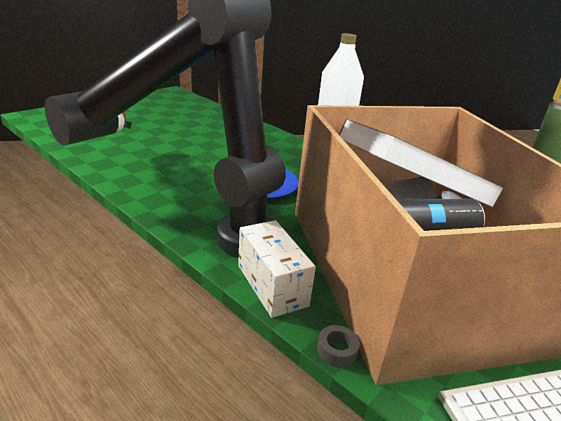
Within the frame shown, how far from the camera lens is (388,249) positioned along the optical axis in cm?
48.0

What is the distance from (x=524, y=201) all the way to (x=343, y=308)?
0.324 metres

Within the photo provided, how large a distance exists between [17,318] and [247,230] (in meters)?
1.583

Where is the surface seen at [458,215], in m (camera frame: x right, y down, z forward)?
(0.226, 0.007, 0.549)

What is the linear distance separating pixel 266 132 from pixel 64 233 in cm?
159.5

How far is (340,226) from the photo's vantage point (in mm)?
620

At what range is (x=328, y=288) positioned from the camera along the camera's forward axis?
2.209 feet

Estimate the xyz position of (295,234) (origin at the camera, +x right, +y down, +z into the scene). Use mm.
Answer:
(28, 44, 795)

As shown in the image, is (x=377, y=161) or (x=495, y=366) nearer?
(x=495, y=366)

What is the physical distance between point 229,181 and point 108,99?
227mm

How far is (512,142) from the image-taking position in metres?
0.679

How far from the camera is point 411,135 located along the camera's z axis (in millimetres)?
813

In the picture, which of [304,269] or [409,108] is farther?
[409,108]

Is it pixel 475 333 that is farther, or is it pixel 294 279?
pixel 294 279

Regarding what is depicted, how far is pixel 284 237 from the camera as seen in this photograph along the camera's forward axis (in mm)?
650

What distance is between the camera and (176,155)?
1.048 metres

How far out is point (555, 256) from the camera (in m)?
0.475
